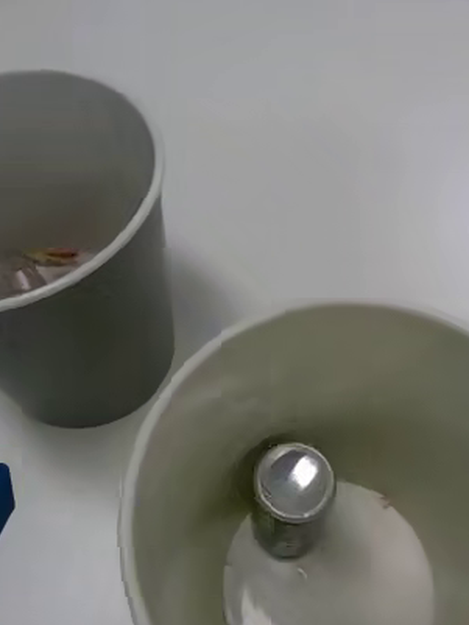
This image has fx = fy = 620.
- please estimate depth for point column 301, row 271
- roughly 59.7 centimetres
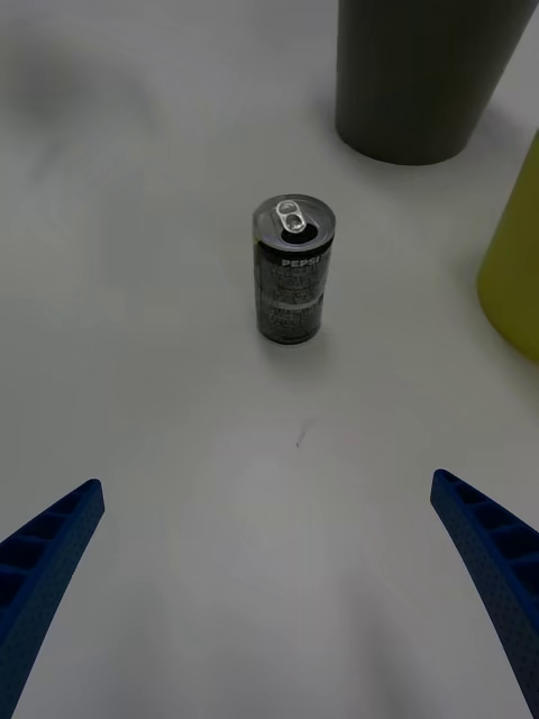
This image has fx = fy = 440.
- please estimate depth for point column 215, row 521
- roughly 26.7 centimetres
